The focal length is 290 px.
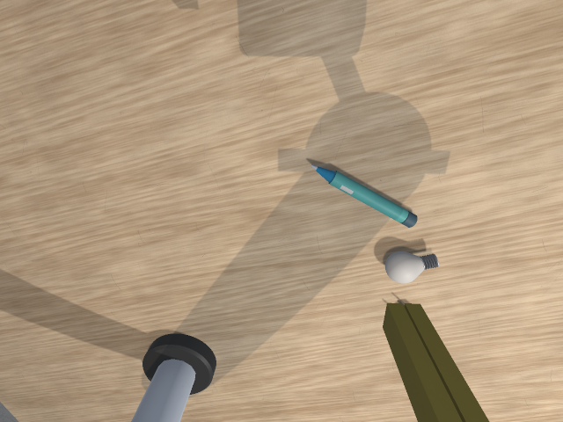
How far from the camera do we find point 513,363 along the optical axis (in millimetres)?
348

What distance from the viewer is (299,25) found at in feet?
0.732

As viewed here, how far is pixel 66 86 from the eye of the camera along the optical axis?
0.251 metres

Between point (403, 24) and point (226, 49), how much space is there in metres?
0.138

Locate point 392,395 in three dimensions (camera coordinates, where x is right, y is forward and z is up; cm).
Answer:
(14.8, 38.2, -24.5)

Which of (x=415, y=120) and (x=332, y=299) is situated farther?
(x=332, y=299)

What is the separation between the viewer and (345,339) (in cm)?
34.9

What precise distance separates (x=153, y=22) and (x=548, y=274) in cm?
43.8

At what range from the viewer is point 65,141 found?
0.271m

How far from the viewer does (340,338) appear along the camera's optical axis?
34.8cm

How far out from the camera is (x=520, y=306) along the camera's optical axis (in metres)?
0.314

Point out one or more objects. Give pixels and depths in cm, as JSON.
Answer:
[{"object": "marker", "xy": [368, 196], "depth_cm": 26.0}, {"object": "bulb", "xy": [408, 265], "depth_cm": 27.0}]

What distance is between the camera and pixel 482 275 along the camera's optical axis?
302 millimetres

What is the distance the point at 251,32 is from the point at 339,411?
467 mm

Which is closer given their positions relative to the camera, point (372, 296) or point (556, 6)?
point (556, 6)

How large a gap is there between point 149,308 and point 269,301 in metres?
0.146

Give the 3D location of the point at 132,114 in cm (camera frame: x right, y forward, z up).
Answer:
(-13.3, 25.8, 8.6)

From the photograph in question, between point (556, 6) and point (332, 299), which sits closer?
point (556, 6)
